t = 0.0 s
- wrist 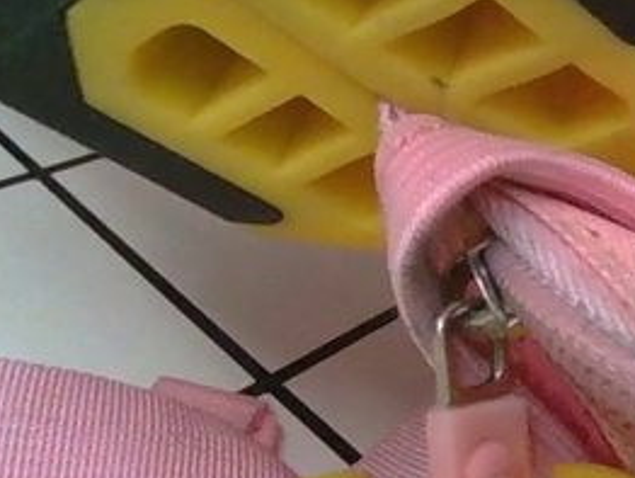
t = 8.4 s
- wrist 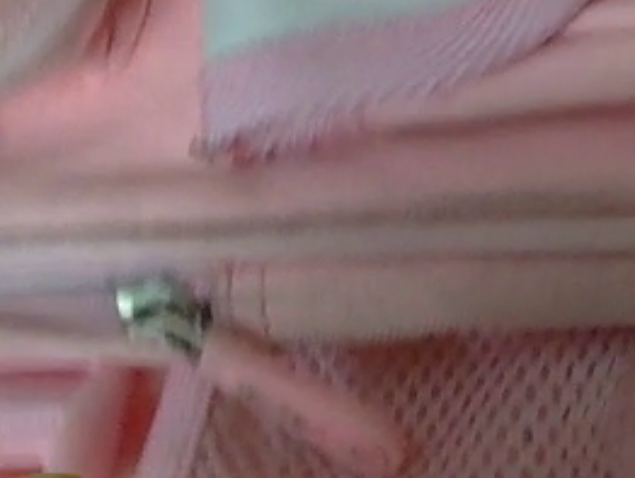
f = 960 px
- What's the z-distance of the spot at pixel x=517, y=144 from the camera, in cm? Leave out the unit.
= 11.8
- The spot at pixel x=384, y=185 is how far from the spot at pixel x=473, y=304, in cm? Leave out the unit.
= 1.9
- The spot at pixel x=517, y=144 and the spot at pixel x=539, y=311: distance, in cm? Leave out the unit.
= 2.1
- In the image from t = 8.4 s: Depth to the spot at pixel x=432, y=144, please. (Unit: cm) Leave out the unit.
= 12.2
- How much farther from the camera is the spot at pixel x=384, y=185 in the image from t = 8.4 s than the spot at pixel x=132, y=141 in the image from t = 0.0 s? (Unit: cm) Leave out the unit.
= 3.2
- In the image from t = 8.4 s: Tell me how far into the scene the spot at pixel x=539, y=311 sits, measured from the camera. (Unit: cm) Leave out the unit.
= 11.8
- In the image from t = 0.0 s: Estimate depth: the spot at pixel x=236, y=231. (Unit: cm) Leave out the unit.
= 25.8
